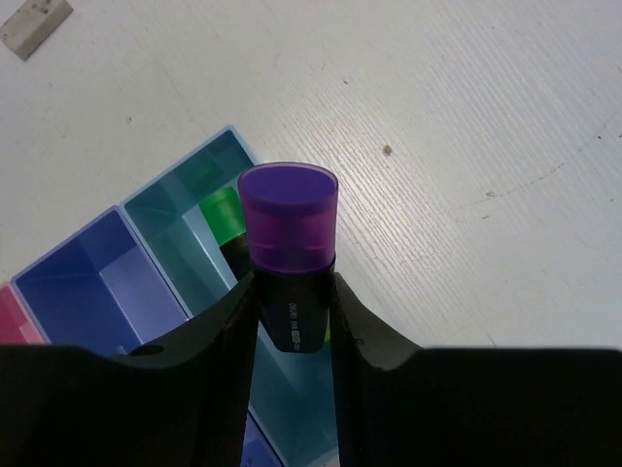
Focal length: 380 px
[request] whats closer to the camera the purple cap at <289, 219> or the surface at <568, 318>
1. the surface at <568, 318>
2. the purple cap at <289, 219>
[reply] 2. the purple cap at <289, 219>
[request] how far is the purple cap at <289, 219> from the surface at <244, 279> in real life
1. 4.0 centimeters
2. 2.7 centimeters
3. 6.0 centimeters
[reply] 1. 4.0 centimeters
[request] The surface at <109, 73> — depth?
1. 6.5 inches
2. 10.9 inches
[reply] 2. 10.9 inches
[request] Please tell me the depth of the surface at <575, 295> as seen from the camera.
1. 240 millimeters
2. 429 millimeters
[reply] 1. 240 millimeters
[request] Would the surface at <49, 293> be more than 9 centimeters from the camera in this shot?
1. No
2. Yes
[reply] 2. Yes
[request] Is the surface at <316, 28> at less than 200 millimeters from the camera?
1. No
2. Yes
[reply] 1. No
